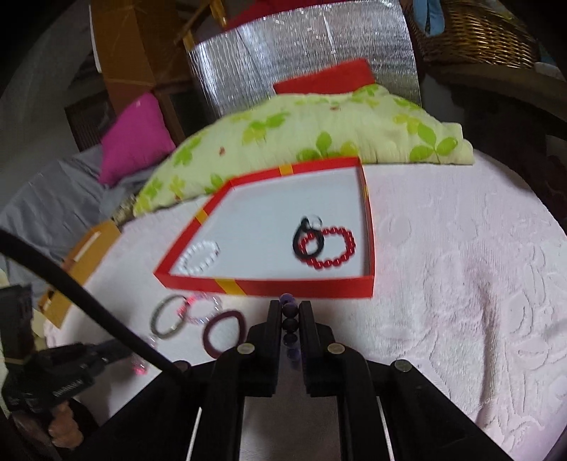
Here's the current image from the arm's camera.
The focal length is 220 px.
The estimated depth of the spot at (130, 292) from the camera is 289 millimeters.
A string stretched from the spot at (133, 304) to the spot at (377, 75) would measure 1059 millimeters.
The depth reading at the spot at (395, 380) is 60 millimeters.
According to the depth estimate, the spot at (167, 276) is 244 millimeters from the camera.
